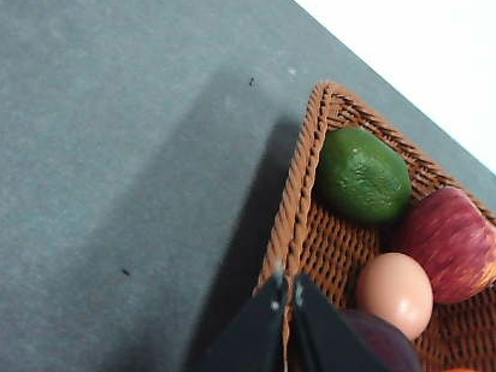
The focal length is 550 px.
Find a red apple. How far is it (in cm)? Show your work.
Position in the image: (461, 249)
Opposite edges: (417, 203), (486, 287)
Apparent size = √((486 - 417)² + (287 - 203)²) = 109 px
True size ≈ 6.9 cm
Depth = focal length · true size / apparent size = 550 · 6.9 / 109 = 34.8 cm
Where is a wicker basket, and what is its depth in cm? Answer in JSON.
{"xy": [488, 334], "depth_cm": 35.7}
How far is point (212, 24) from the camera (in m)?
0.496
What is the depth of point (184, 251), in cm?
28.2
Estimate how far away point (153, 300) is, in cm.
24.9
